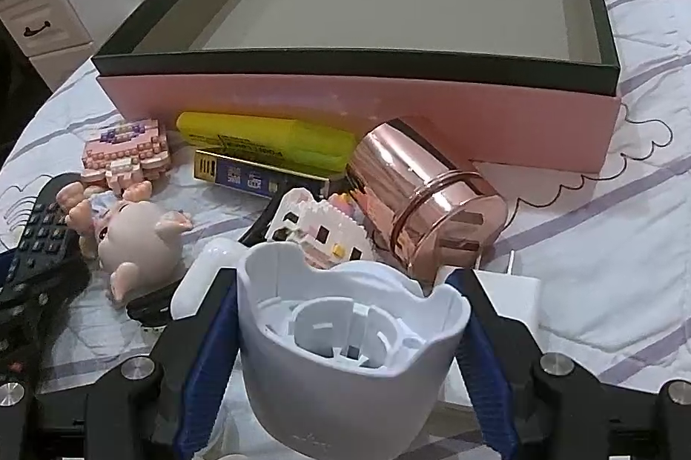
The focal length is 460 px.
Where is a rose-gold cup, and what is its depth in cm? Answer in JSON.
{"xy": [431, 211], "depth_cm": 15.3}
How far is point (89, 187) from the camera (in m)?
0.22
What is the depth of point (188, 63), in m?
0.22
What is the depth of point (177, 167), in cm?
24.8
